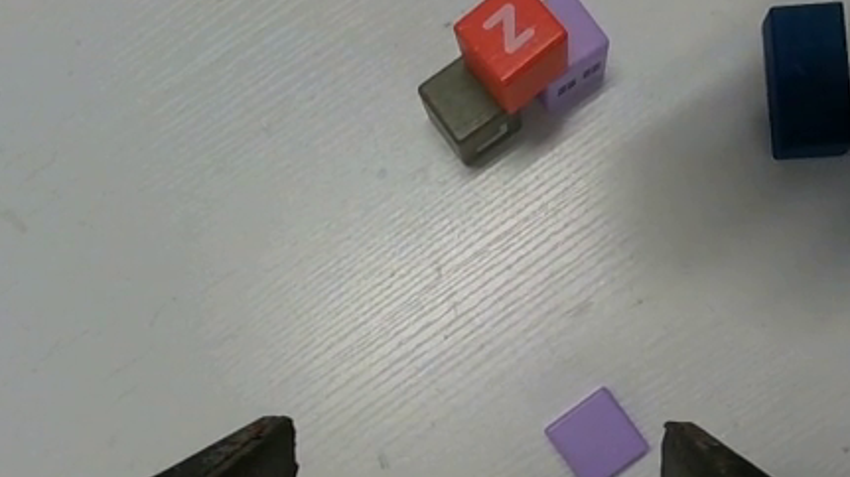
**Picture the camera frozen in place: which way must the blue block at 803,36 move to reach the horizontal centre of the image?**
left

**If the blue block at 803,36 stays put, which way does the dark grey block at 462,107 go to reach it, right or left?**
right

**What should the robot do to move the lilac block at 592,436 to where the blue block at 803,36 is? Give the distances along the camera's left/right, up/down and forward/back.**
right: 84 mm / up: 160 mm / back: 5 mm

